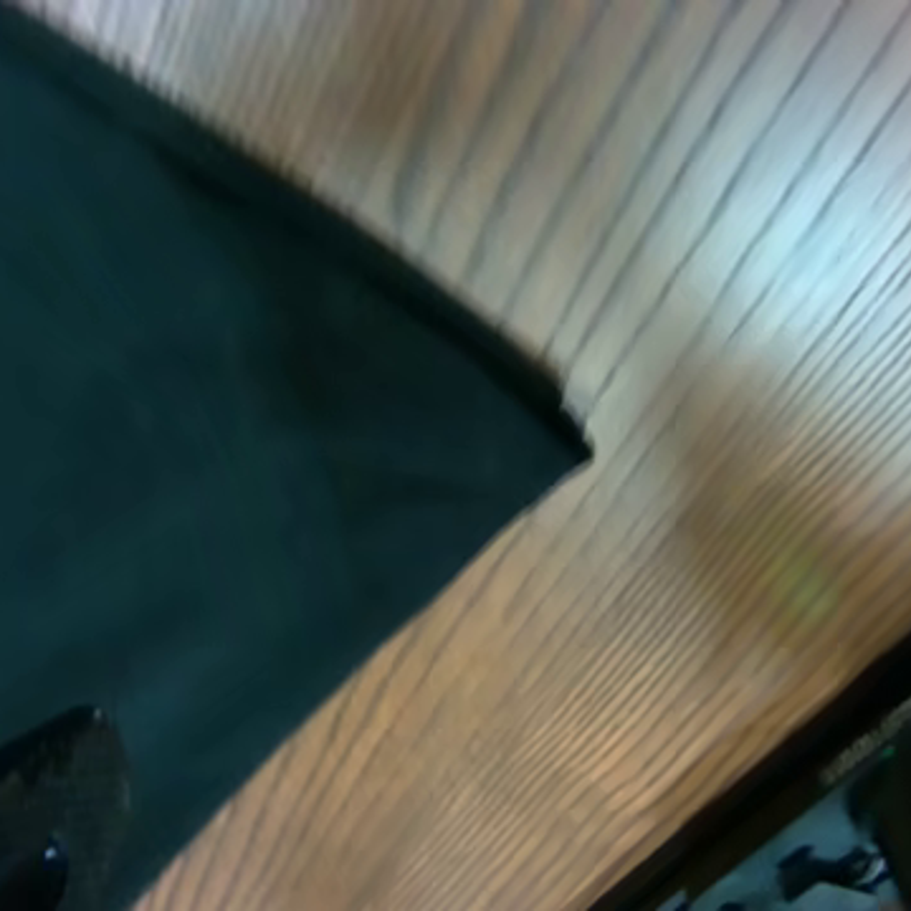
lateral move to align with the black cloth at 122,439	92 mm to the left.
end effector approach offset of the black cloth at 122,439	105 mm.
